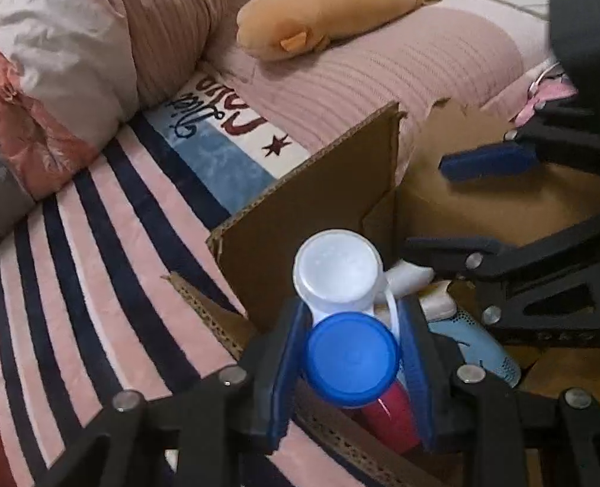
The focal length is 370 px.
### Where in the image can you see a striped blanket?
(57, 286)

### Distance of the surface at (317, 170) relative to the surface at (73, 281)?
0.365 metres.

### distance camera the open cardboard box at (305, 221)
0.187 metres.

